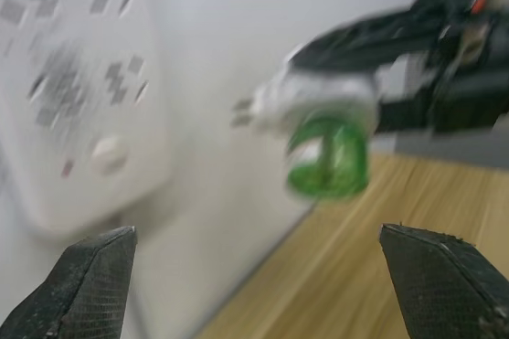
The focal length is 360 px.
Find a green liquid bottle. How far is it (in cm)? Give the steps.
Pixel: (327, 147)
Opposite edges: (328, 116), (328, 198)
Apparent size = 198 − 116 = 82 px
Real size ≈ 4.2 cm
Depth = focal length × real size / apparent size = 360 × 4.2 / 82 = 18.4 cm
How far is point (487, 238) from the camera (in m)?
0.381
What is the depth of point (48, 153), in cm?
16.2
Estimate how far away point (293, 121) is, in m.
0.190
